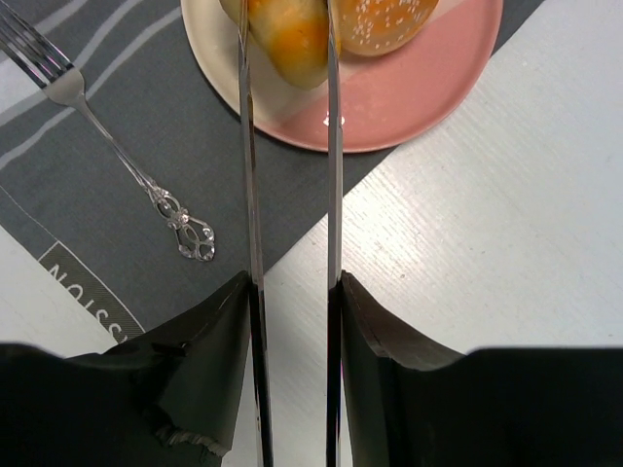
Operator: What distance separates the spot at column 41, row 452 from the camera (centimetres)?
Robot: 3.8 cm.
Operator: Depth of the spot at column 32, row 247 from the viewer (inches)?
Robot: 9.7 in.
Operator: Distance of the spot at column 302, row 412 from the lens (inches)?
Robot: 10.1 in.
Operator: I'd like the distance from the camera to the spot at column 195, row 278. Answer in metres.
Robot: 0.251 m.
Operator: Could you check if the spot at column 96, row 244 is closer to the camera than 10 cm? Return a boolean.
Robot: False
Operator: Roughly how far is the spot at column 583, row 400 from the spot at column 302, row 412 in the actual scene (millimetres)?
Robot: 250 mm.
